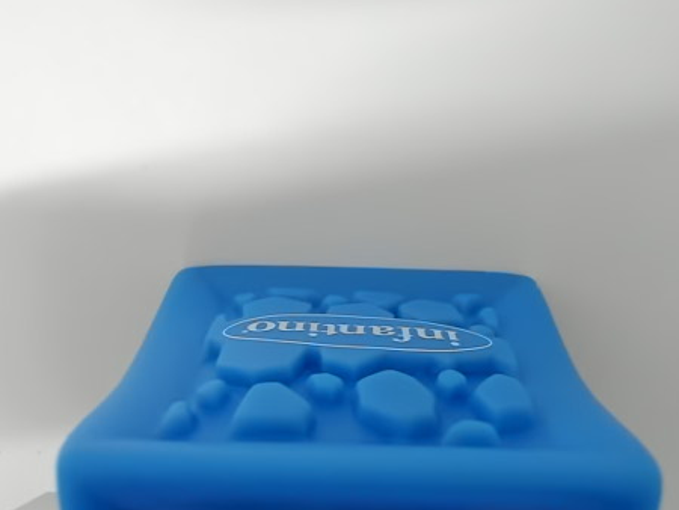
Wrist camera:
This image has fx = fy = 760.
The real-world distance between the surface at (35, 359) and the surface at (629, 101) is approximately 9.7 cm.
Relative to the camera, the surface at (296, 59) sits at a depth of 10.6 cm.
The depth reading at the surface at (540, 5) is 10.3 cm.
